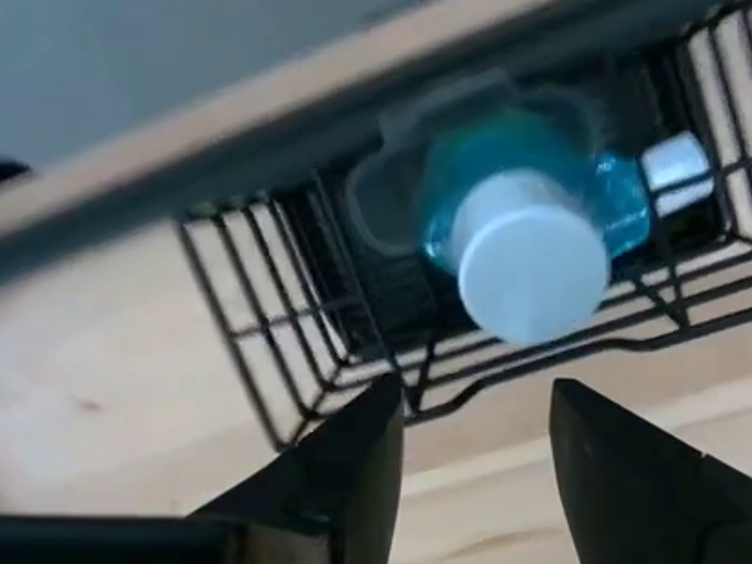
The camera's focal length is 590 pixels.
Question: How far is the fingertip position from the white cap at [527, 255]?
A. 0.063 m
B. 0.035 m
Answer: B.

